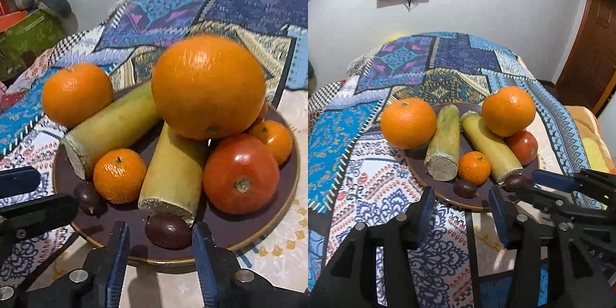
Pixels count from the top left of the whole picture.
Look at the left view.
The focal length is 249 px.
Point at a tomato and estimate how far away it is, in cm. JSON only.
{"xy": [239, 172], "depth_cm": 13.0}
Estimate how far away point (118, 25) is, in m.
0.435
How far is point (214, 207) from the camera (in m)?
0.160
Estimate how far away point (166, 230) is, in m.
0.139
